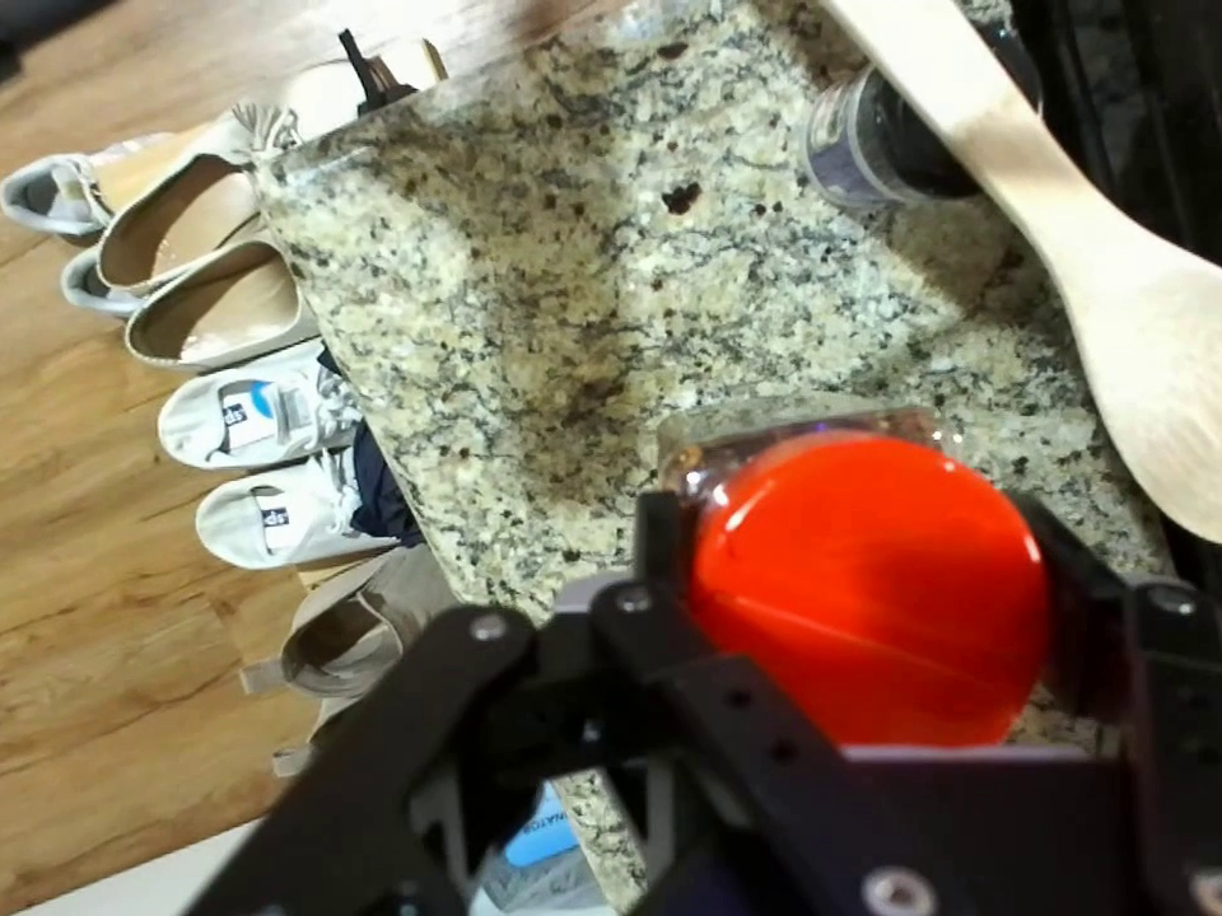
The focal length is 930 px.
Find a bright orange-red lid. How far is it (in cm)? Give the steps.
Position in the image: (868, 583)
Edge pixels: (691, 585), (1045, 591)
Span in the image = sqrt((1045 - 691)**2 + (591 - 585)**2) = 354 px
Real span ~ 5.4 cm
Depth = focal length * real span / span in the image = 930 * 5.4 / 354 = 14.2 cm
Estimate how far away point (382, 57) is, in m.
0.701
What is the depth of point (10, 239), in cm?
113.2
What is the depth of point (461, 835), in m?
0.100
